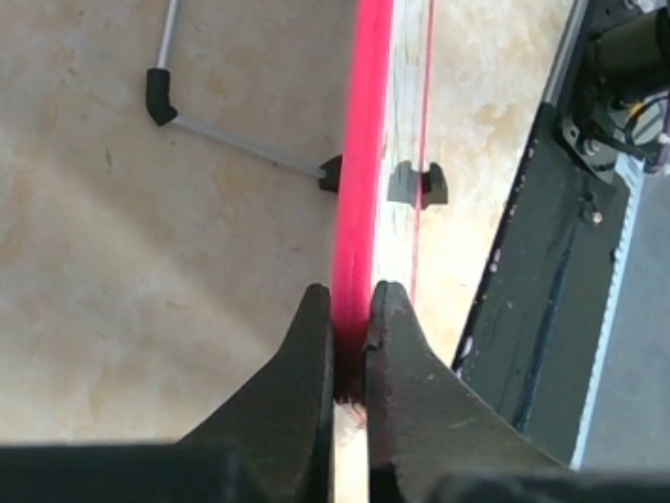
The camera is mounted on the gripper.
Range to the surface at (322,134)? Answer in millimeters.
Estimated at 437 millimeters.
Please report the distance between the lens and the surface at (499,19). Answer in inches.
Close to 22 inches.
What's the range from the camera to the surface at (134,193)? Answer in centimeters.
I'd say 36 centimeters.
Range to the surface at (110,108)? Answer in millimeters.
About 357 millimeters.
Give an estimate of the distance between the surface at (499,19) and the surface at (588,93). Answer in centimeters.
I'd say 10 centimeters.
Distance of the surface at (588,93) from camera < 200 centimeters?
yes
